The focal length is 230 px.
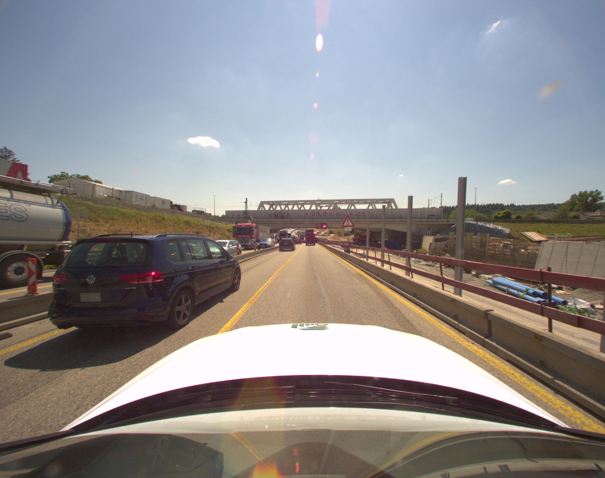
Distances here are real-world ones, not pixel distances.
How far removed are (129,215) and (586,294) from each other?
142 ft

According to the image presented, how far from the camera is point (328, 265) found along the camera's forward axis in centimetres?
1275

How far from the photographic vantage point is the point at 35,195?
27.3ft

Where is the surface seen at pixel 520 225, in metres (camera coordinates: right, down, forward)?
(52.17, -3.01, 55.15)

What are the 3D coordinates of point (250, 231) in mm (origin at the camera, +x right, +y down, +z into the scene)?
(-8204, -841, 33190)

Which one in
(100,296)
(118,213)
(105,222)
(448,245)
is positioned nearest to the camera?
(100,296)

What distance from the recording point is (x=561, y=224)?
176ft

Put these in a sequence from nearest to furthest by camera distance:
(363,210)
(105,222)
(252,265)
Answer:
(252,265)
(105,222)
(363,210)

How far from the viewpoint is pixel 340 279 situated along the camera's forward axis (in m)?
8.34

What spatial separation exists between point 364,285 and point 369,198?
75.3m

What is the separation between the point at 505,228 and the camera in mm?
54331

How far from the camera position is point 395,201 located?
7652 centimetres

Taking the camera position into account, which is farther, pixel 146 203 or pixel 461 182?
pixel 146 203

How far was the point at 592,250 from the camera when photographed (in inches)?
876

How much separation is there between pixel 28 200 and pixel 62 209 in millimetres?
972

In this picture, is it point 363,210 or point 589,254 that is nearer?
point 589,254

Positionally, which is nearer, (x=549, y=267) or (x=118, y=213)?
(x=549, y=267)

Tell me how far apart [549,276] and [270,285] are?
20.4ft

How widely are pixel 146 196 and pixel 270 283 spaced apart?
51.9 meters

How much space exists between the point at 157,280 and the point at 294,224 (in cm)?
6870

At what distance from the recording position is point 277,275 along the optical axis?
944 cm

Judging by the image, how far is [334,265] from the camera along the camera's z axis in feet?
41.8

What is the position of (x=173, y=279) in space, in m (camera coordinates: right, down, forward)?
(-2.16, 0.67, 3.67)
